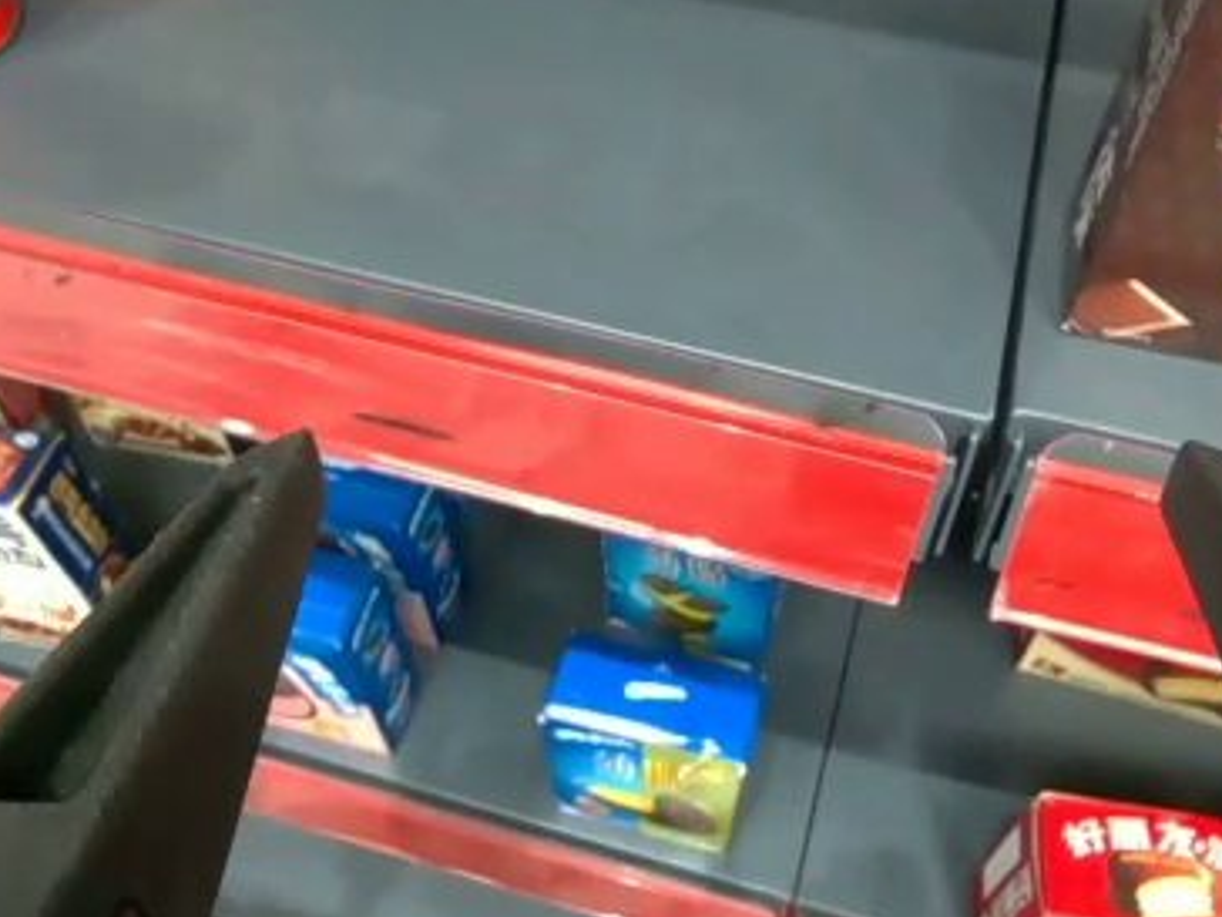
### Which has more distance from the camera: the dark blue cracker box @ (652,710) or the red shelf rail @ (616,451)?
the dark blue cracker box

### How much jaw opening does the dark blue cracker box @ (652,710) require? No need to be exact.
9 cm

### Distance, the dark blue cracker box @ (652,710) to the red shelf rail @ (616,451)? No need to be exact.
25 cm

